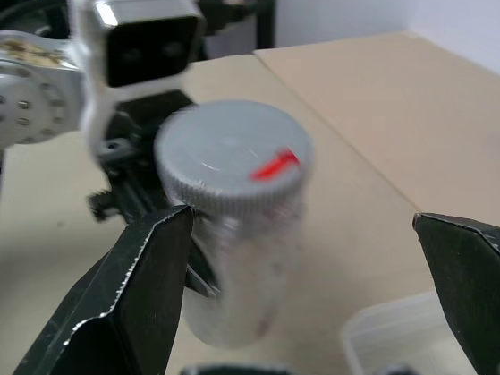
How far is the grey ribbed lid at (235, 157) from me, looking through this camera, in centimeters? Just the number. 10.6
I'm curious how wide the grey ribbed lid at (235, 157) is. I need it in centimeters. Just the number. 4.9
